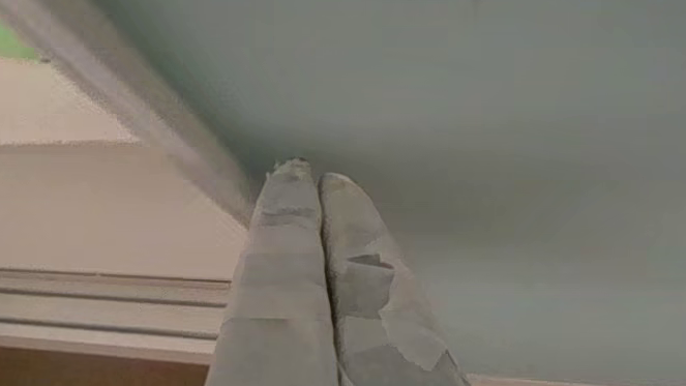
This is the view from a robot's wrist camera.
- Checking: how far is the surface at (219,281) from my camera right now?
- Its depth is about 861 mm.
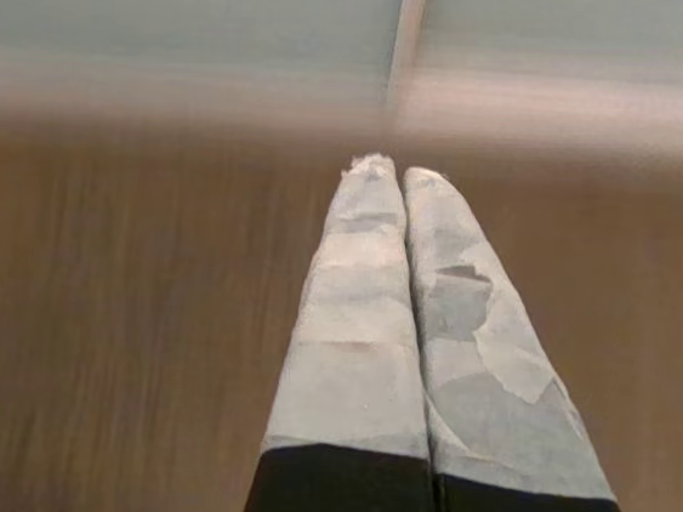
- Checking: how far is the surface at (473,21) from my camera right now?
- Its depth is about 584 mm.
